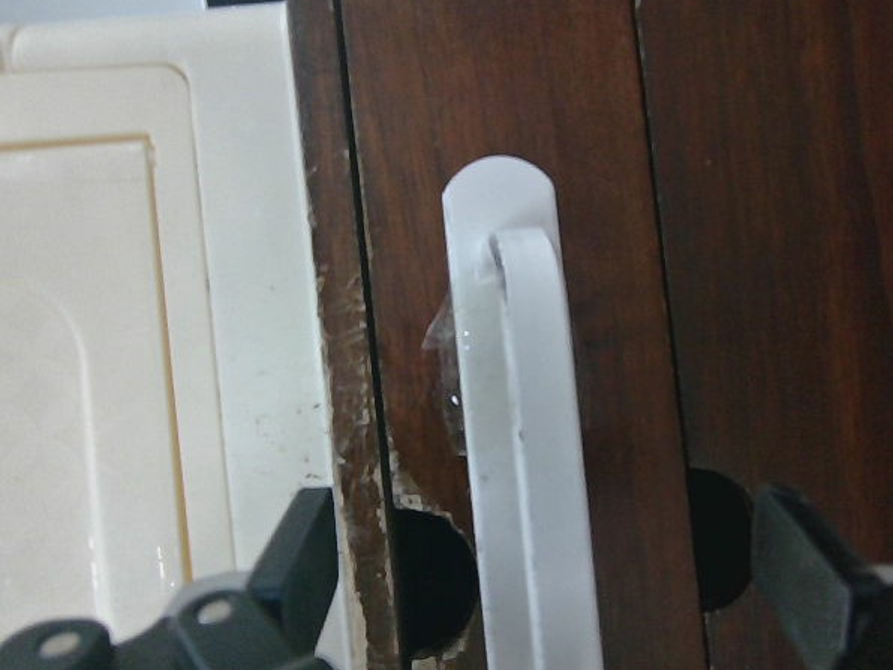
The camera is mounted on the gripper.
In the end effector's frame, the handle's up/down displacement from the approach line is 4.0 centimeters up.
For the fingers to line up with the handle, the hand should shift 0.7 centimeters to the left.
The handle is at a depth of 14.9 centimeters.
